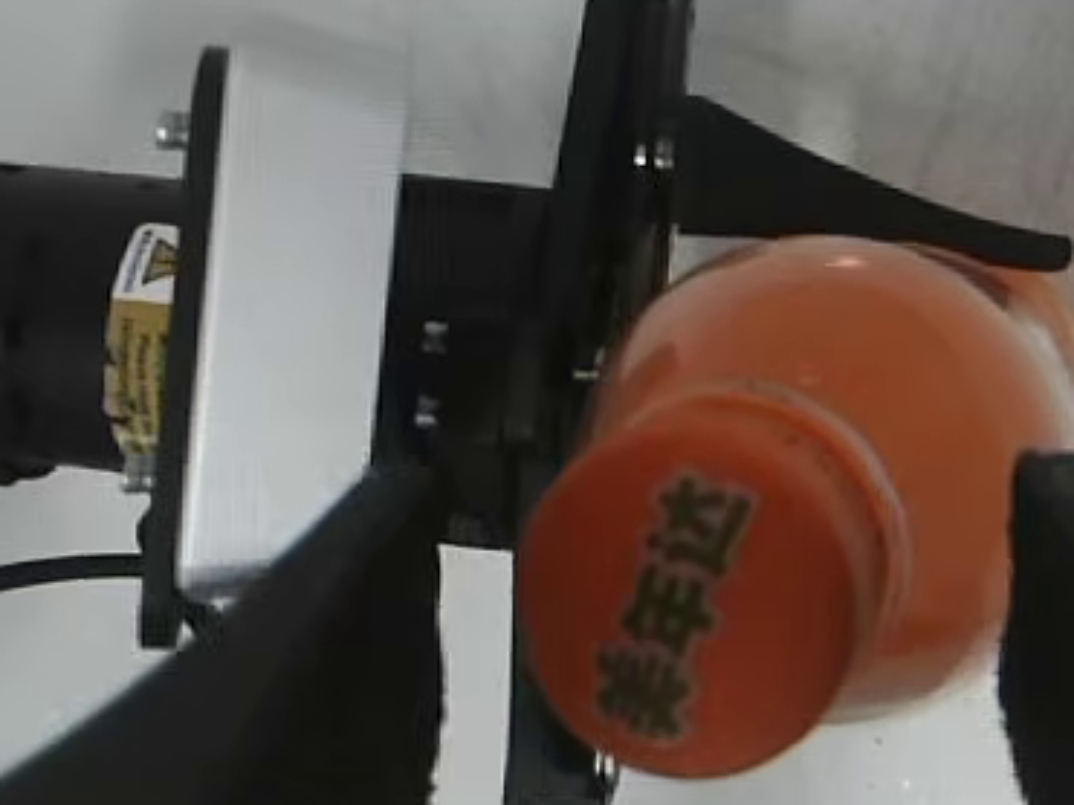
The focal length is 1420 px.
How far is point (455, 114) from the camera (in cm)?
37.7
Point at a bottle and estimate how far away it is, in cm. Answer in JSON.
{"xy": [768, 545], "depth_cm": 11.5}
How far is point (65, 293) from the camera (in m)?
0.246
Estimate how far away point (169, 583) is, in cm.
17.9
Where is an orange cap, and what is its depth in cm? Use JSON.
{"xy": [710, 551], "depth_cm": 11.5}
